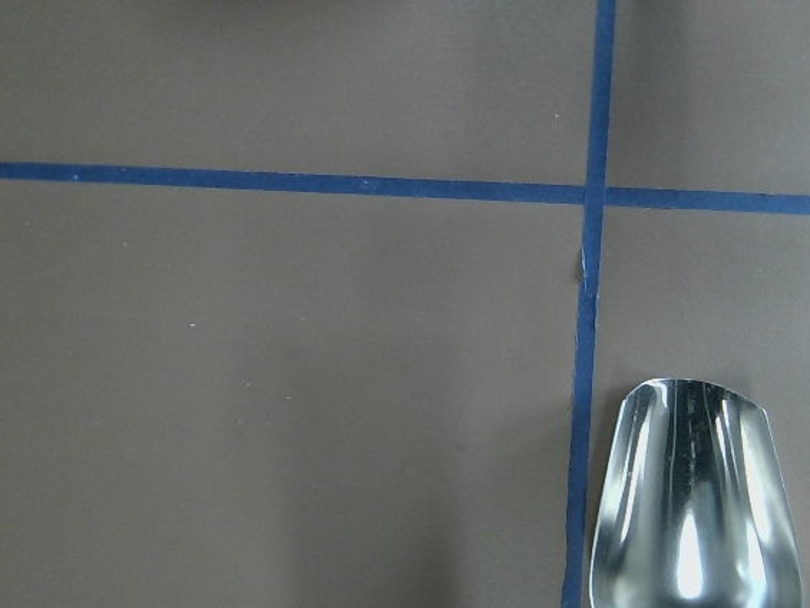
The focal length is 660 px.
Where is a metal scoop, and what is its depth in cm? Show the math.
Position in the image: (696, 587)
Opposite edges: (595, 533), (792, 533)
Apparent size = 792 - 595 = 197 px
Physical size ≈ 9.5 cm
Depth = focal length × physical size / apparent size = 660 × 9.5 / 197 = 31.8 cm
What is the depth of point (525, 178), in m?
0.355
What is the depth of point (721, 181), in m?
0.348
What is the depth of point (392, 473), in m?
0.357
